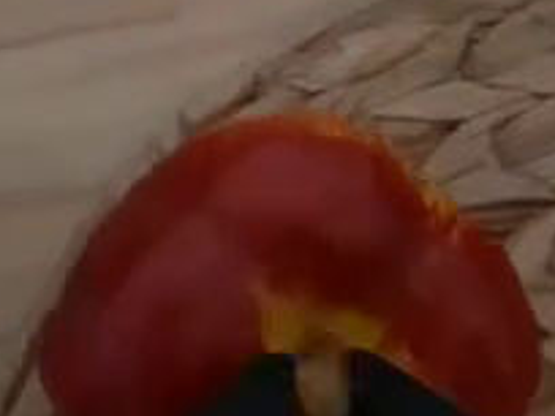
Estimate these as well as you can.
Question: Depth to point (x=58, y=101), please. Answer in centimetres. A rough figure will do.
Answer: 21

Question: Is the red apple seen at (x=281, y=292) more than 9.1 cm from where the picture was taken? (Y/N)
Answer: Y

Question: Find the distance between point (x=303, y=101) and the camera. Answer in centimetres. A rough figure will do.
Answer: 21

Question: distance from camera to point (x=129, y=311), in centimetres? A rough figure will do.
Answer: 12

